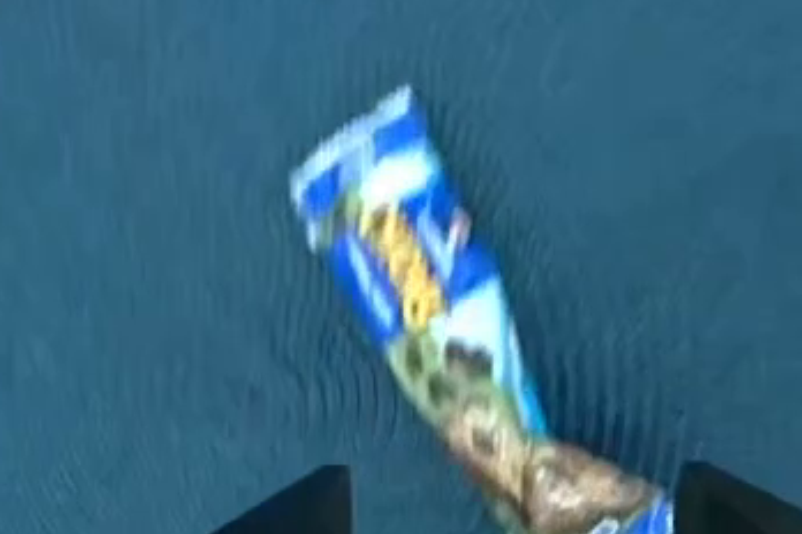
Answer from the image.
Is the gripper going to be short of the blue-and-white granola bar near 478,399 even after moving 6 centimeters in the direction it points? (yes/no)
yes

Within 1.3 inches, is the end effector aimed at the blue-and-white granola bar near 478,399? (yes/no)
yes

